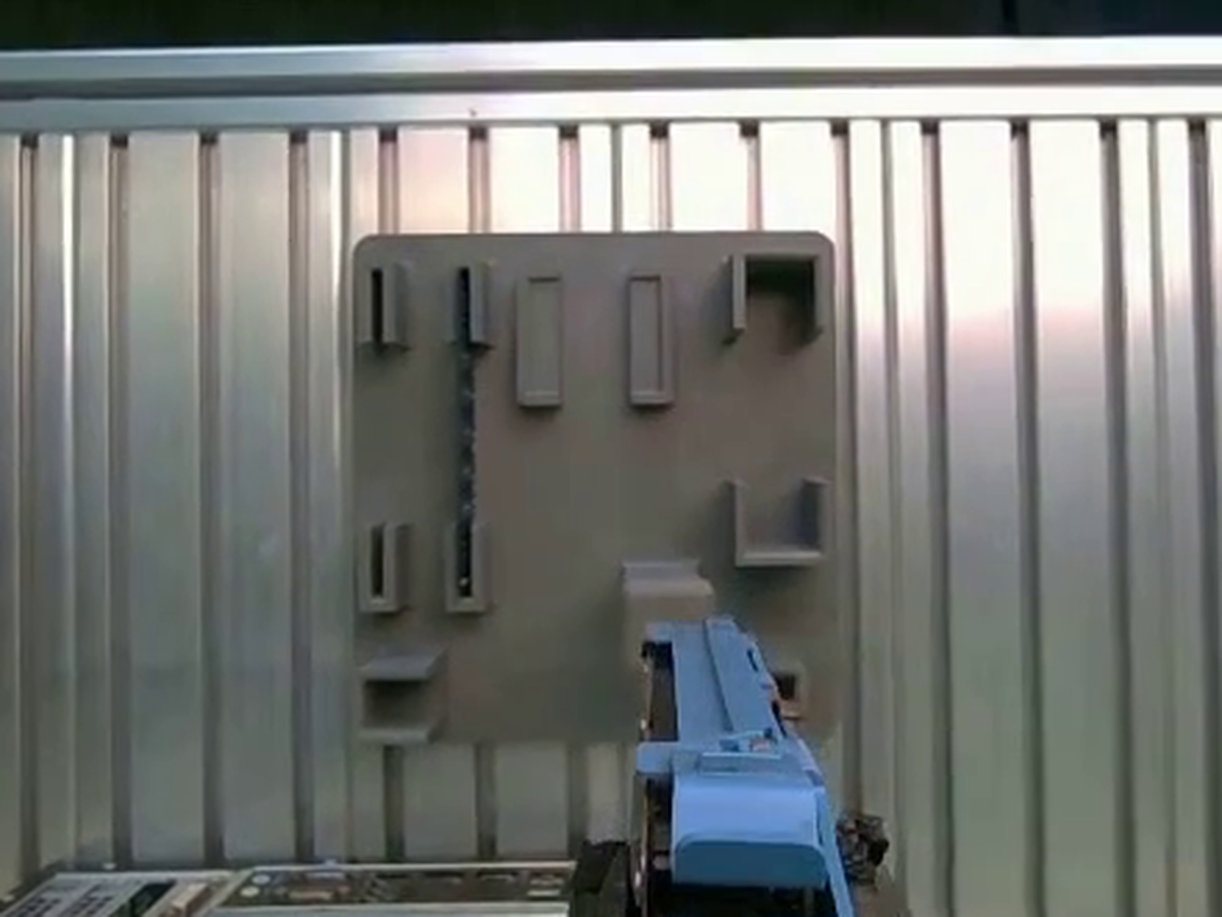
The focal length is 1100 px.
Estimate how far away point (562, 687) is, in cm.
46.9
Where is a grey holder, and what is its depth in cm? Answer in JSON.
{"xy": [598, 412], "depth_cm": 46.7}
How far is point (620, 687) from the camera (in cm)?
47.0
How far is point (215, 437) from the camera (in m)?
0.476
